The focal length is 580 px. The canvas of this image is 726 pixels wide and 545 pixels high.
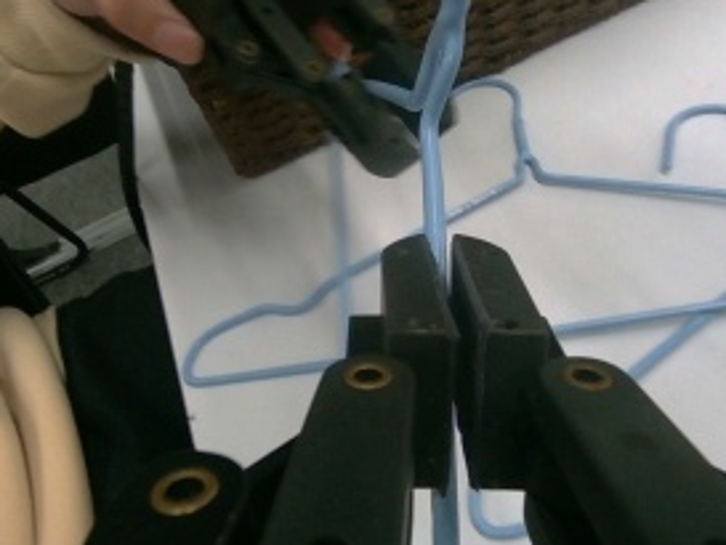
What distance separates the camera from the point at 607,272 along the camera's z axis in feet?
0.922

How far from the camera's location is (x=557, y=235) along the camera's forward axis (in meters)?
0.301

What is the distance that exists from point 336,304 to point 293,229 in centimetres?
6.4

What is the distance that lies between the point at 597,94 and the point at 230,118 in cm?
22.7

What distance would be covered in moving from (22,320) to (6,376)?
5.4 cm

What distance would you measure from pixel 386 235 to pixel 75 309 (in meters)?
0.246

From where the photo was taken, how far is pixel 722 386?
0.778ft

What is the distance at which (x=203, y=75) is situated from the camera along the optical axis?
1.048 ft

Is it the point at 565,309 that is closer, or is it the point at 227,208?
the point at 565,309

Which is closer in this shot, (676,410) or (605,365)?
(605,365)

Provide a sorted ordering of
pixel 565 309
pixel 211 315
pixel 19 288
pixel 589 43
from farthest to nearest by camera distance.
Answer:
pixel 19 288 > pixel 589 43 > pixel 211 315 > pixel 565 309

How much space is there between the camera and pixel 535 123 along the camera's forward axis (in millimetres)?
351

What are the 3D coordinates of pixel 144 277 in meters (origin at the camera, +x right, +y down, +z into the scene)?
(-0.161, 0.004, 0.435)

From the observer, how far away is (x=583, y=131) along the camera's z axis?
338 millimetres

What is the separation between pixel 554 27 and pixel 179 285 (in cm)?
29.4

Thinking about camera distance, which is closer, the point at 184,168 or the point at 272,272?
the point at 272,272

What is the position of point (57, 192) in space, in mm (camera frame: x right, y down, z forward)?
(-799, -210, 1538)

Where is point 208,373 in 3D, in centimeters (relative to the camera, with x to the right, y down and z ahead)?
(-8.0, 5.3, 30.7)

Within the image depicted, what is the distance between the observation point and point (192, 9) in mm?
203

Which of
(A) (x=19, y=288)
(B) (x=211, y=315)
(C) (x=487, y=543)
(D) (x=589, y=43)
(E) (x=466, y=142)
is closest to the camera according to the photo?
(C) (x=487, y=543)

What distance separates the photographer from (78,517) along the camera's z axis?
0.321 m

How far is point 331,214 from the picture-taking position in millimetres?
350

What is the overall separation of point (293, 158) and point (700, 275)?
24.9 centimetres
